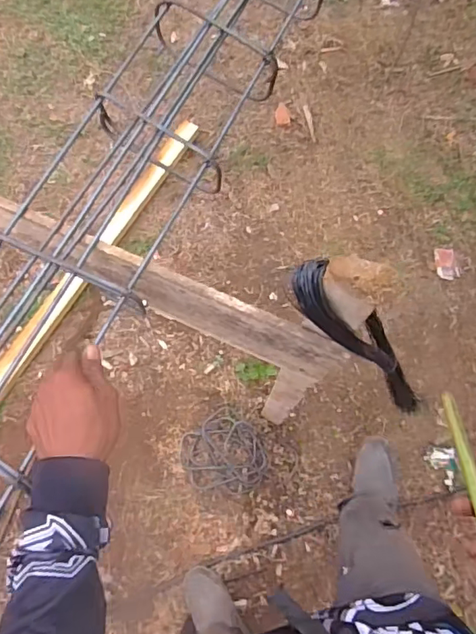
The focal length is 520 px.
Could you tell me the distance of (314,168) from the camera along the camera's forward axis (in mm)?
1618

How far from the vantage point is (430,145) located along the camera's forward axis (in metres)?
1.70

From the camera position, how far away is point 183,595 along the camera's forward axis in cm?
125.8

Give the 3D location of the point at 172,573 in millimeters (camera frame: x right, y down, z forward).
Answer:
(-162, 619, 1266)

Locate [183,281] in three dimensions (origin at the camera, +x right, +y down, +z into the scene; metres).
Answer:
(-0.065, -0.040, 0.588)

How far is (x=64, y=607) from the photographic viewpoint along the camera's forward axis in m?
0.38

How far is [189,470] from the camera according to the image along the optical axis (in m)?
1.33

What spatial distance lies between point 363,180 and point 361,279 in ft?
4.10

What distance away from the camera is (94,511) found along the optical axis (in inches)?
16.58

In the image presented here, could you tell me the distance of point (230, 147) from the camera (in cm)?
159.8

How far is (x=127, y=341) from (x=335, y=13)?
1316mm

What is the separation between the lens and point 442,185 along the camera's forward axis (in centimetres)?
163.7

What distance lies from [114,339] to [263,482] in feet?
1.77

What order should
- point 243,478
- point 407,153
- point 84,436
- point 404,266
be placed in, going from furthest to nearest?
point 407,153 → point 404,266 → point 243,478 → point 84,436

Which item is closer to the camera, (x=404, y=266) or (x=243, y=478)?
(x=243, y=478)

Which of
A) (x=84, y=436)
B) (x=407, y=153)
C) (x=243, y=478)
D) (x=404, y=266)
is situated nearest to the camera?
(x=84, y=436)

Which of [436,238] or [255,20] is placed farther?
[255,20]

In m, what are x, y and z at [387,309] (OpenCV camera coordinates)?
(0.409, -0.022, 1.472)

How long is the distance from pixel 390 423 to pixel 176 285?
0.99 metres

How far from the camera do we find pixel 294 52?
1.72m

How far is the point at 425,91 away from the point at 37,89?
127.4cm

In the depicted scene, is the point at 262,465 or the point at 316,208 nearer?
the point at 262,465

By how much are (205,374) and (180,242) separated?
0.39 m
